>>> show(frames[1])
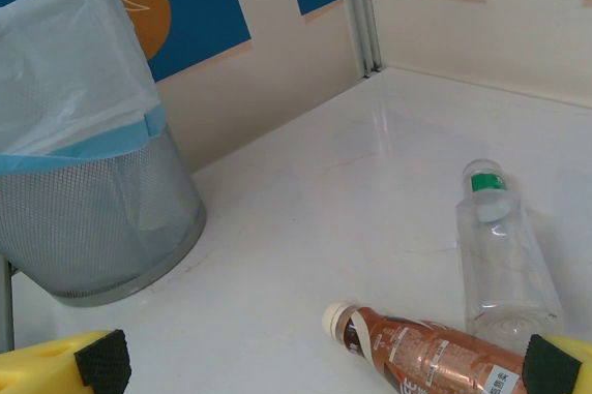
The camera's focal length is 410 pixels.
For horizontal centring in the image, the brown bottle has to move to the left.
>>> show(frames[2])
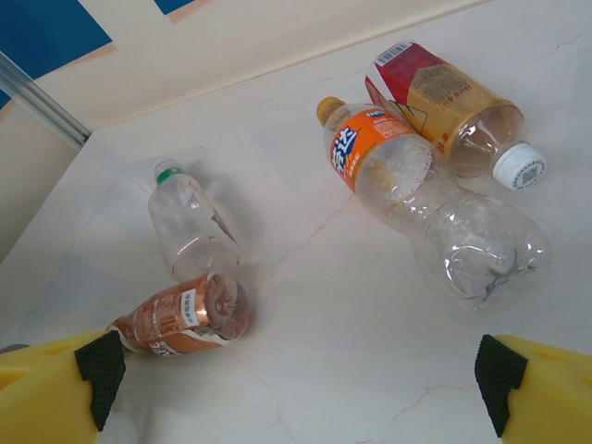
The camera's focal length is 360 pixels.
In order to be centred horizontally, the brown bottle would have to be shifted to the right.
